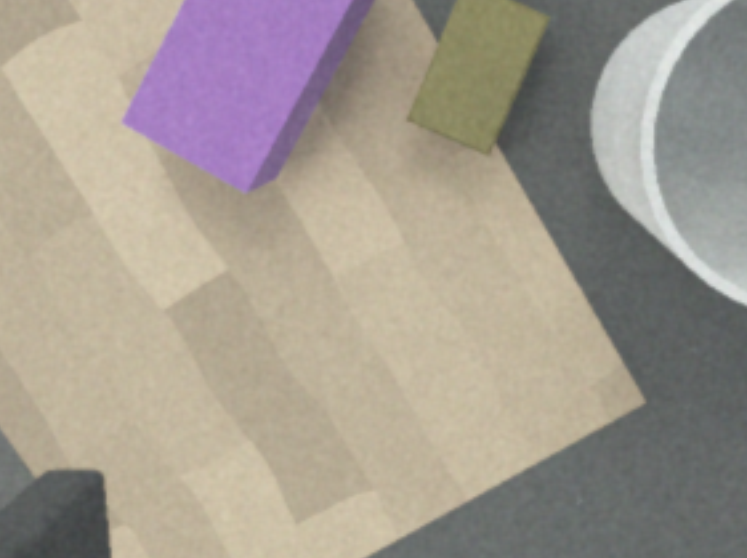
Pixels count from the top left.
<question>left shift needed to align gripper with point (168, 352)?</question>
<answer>yes</answer>
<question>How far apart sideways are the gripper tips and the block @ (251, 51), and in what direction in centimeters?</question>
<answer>left by 6.7 cm</answer>
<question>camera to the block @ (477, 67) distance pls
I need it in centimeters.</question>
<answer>25.7 cm</answer>
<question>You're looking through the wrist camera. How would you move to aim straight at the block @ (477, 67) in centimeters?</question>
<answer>right by 0.0 cm, up by 7.1 cm</answer>
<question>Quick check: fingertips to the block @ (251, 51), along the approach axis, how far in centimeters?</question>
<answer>13.2 cm</answer>
